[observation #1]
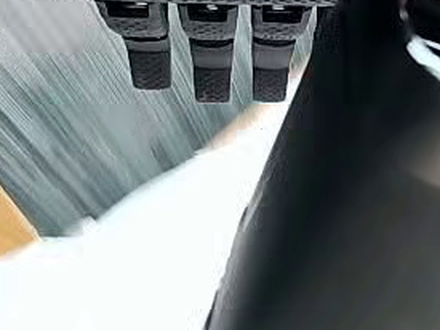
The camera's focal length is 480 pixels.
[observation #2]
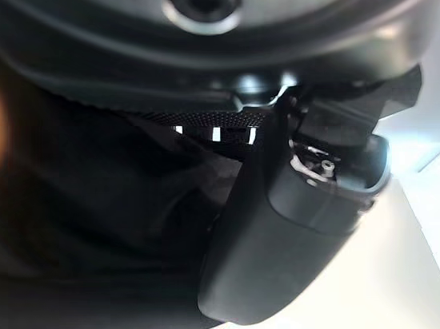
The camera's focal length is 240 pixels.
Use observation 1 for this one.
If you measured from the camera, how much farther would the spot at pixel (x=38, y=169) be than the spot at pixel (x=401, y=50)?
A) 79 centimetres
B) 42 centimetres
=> A)
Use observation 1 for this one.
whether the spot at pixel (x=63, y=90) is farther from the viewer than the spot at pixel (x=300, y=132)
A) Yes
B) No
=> A)
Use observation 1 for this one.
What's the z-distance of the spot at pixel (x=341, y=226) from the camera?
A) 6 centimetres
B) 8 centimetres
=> A)
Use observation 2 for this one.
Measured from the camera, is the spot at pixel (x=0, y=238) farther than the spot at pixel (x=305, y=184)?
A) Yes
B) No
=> A)
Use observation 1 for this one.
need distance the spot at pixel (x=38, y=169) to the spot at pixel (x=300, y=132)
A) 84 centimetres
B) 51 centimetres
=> A)
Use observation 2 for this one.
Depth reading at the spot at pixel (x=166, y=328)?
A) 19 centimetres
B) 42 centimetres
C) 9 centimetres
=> C)
